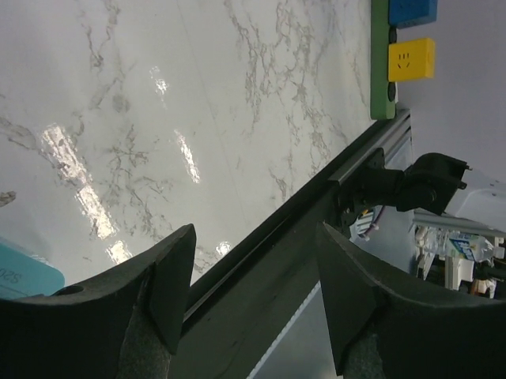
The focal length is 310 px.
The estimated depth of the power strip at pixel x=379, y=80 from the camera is 54 cm.
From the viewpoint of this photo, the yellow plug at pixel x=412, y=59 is 50 cm away.
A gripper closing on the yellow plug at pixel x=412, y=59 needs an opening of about 7 cm.
